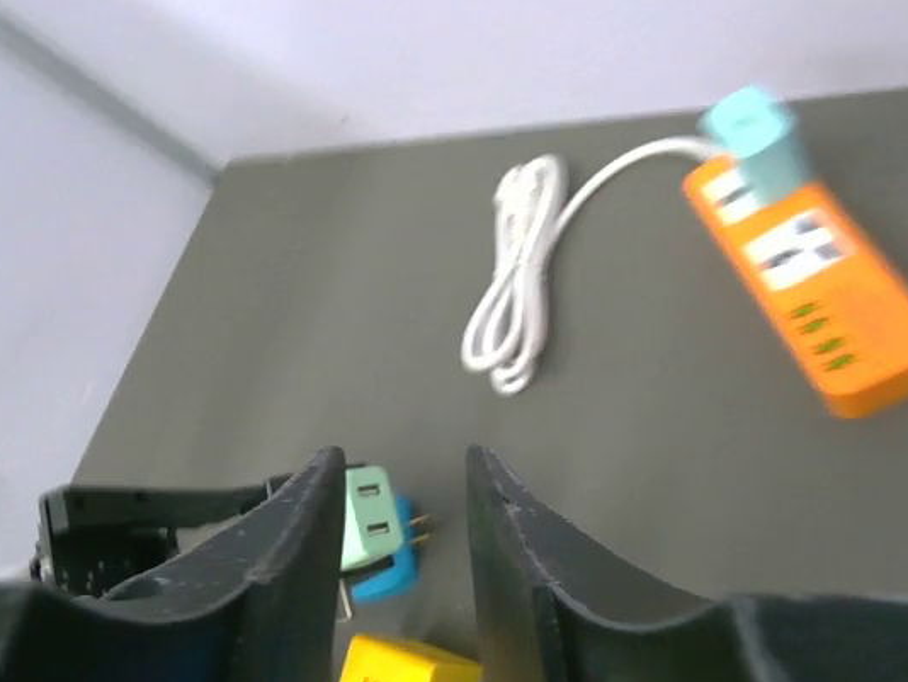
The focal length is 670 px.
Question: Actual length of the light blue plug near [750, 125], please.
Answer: 5.6 centimeters

